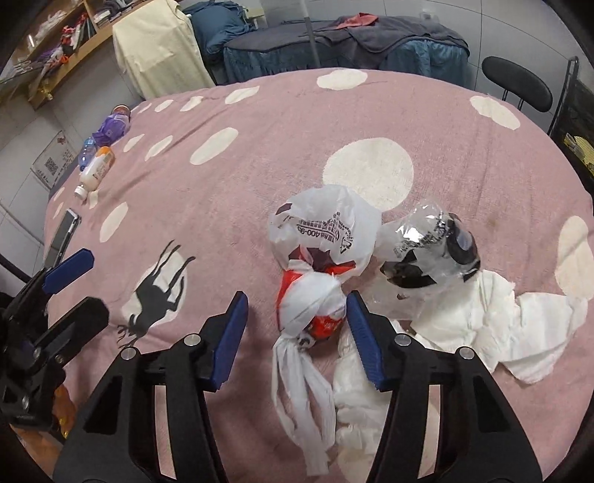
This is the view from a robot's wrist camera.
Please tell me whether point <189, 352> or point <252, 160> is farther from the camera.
point <252, 160>
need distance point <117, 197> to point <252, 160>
approximately 268 mm
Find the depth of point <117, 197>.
approximately 284 mm
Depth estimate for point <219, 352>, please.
approximately 72 mm
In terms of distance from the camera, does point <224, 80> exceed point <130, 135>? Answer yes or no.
yes
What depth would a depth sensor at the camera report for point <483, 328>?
approximately 89 mm
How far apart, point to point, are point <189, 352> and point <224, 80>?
approximately 2096 mm
